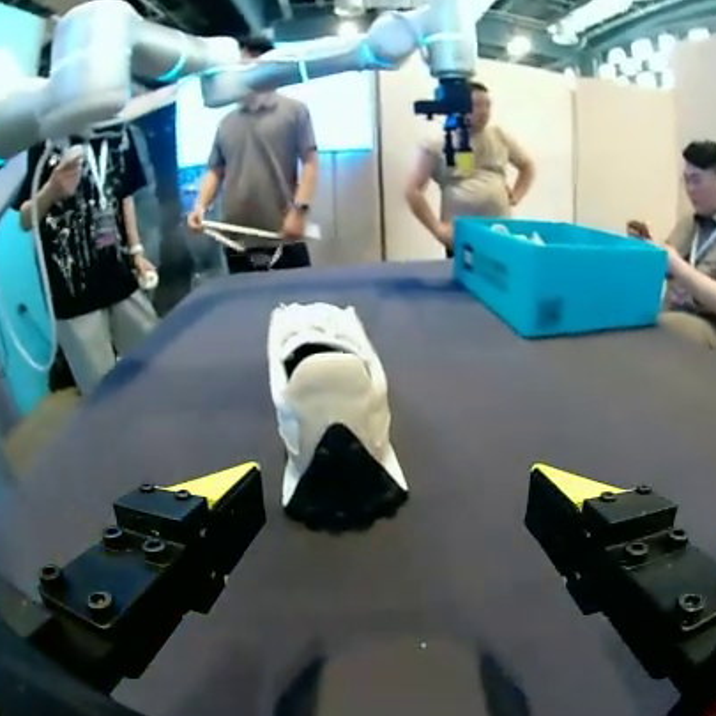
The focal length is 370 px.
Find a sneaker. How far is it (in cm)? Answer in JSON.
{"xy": [326, 407], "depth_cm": 21.6}
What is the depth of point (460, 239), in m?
0.772
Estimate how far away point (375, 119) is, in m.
1.766
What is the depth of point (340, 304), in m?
0.697
